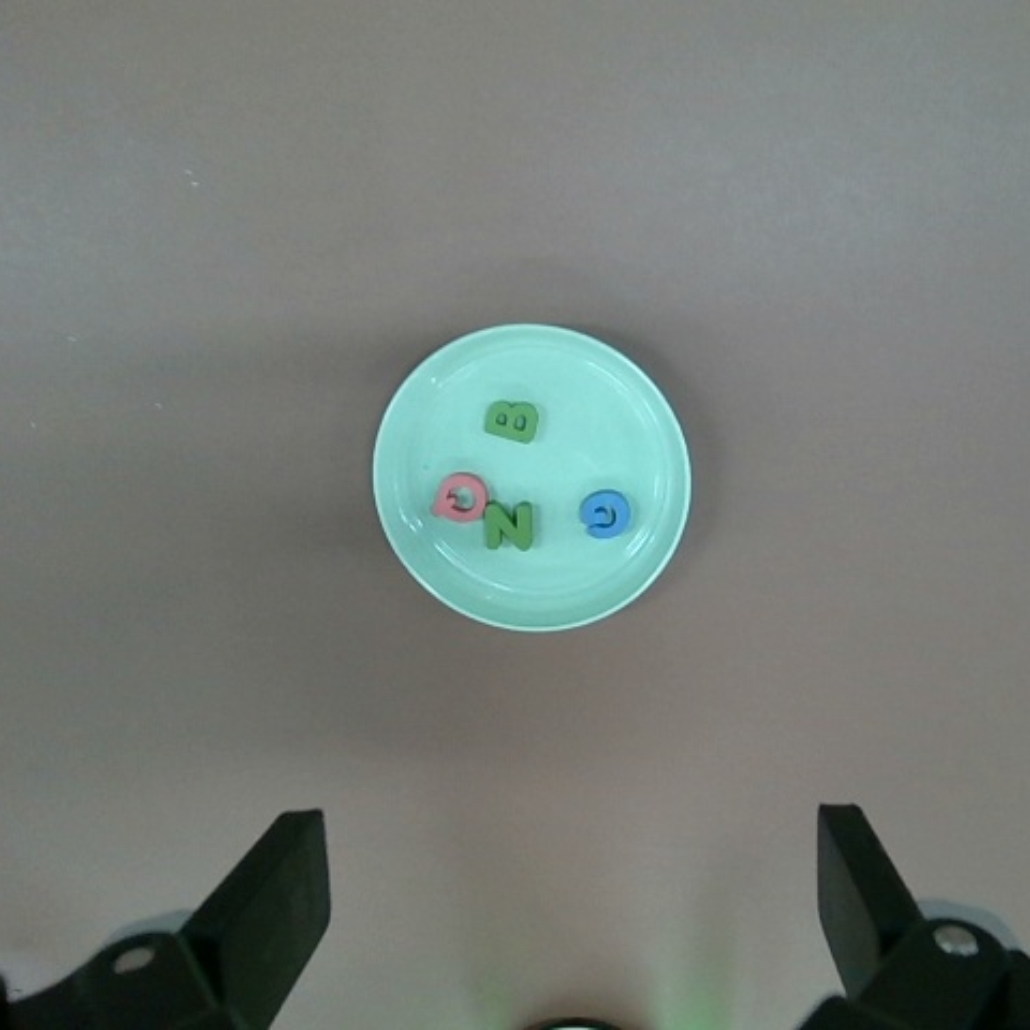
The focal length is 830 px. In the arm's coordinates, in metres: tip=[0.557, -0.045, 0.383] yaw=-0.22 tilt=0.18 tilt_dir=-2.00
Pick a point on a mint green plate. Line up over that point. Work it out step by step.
Mint green plate: pixel (606, 428)
Spot straight below the gripper: (626, 439)
Error right in the picture ≈ -0.012 m
Error up in the picture ≈ 0.008 m
Picture right, in the arm's axes = (cos(yaw), sin(yaw)) = (cos(-0.22), sin(-0.22)) = (0.976, -0.218)
Picture up, in the arm's axes = (-sin(yaw), cos(yaw)) = (0.218, 0.976)
Move = error right × picture right + error up × picture up = -0.012 × (0.976, -0.218) + 0.008 × (0.218, 0.976) = (-0.010, 0.010) m
New position = tip + move = (0.557, -0.045) + (-0.010, 0.010) = (0.547, -0.035) m
Length of the move = √((-0.010)² + 0.010²) = 0.014 m
Lined up already (within 0.02 m)? 0.014 < 0.02, so yes
